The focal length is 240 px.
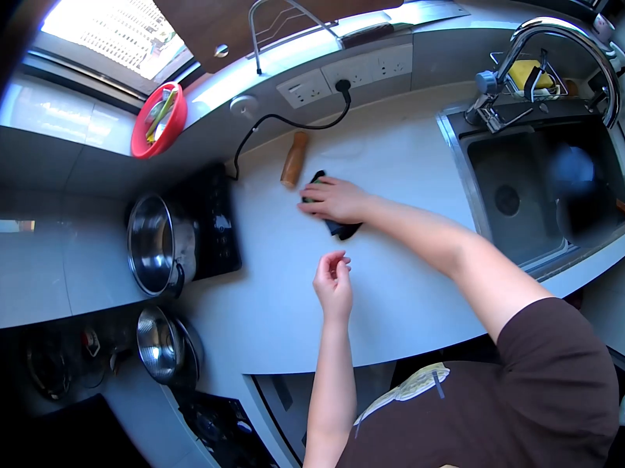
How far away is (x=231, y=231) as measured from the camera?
57.1 cm

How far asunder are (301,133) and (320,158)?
7.6 cm

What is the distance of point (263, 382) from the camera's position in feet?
2.390

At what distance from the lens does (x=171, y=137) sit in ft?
1.302

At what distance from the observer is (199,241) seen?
559 millimetres

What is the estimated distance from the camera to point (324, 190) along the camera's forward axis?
49.9 centimetres

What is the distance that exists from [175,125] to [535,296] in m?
0.613

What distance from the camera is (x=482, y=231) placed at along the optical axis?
0.421 metres

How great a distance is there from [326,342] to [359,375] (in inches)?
84.26

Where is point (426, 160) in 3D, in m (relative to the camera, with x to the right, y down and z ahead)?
(0.242, -0.162, 0.461)

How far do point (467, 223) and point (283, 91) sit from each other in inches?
17.77

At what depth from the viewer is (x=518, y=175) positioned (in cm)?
50.5

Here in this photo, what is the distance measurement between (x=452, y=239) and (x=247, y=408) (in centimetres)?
78.3

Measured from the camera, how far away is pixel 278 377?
31.13 inches

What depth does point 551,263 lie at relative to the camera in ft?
1.202

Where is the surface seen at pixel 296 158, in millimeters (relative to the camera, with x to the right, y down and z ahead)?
(-38, -172, 532)

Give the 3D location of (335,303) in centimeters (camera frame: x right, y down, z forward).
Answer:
(3.6, 11.5, 38.3)
